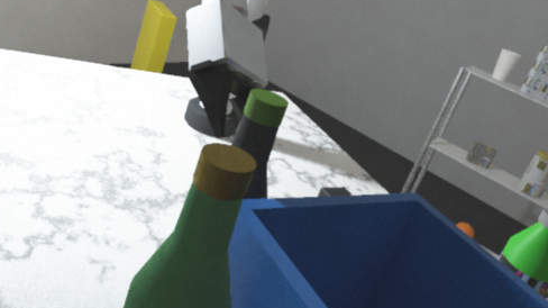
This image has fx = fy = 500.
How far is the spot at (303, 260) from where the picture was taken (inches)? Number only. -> 16.1
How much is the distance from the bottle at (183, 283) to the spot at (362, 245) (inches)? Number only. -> 8.2
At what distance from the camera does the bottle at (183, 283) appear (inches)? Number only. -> 10.9
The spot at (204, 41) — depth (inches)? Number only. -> 16.9
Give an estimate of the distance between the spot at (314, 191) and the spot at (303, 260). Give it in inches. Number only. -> 15.0
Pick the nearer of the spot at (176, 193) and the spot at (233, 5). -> spot at (233, 5)
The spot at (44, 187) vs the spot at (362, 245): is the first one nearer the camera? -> nope
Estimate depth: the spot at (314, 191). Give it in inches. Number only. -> 31.0
